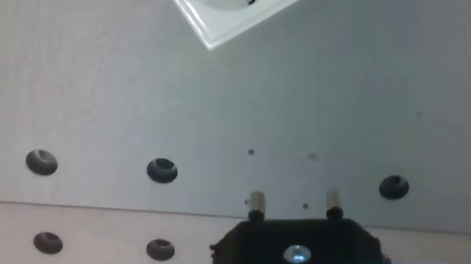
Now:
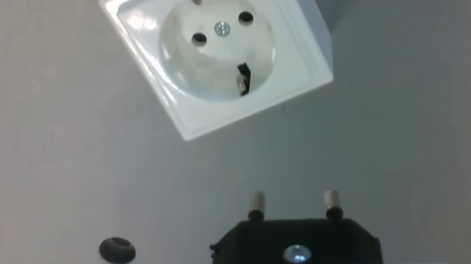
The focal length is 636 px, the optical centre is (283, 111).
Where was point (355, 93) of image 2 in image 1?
[347, 10]
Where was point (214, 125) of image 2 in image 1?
[230, 33]
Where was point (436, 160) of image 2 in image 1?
[423, 64]
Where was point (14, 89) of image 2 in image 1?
[66, 34]
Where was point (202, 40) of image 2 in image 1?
out of view
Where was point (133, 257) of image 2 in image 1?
[176, 175]
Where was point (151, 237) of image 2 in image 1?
[188, 156]
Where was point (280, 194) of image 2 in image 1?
[293, 107]
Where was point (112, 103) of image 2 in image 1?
[146, 39]
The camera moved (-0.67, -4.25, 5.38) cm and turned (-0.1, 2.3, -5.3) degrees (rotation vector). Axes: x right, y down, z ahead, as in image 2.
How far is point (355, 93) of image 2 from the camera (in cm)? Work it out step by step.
In image 1: (347, 10)
Lens distortion: small
With the camera's turn undone = (347, 10) rotated by (0.1, -2.3, 5.3) degrees = (330, 14)
Disparity in y = 14 - 93 = -79 px
Pixels from centre = 14 - 111 = -97 px
Depth = (focal length * move down - pixels from centre * move ahead) / disparity = (636 * (-4.25) - (-97) * 5.38) / (-79) = (-2703 - (-521.86)) / (-79) = -2181.14 / (-79) = 27.6 cm
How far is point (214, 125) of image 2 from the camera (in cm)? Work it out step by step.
In image 1: (230, 33)
Lens distortion: small
With the camera's turn undone = (230, 33) rotated by (0.1, -2.3, 5.3) degrees = (212, 26)
Disparity in y = 26 - 125 = -99 px
Pixels from centre = 26 - 111 = -85 px
Depth = (focal length * move down - pixels from centre * move ahead) / disparity = (636 * (-4.25) - (-85) * 5.38) / (-99) = (-2703 - (-457.3)) / (-99) = -2245.7 / (-99) = 22.7 cm
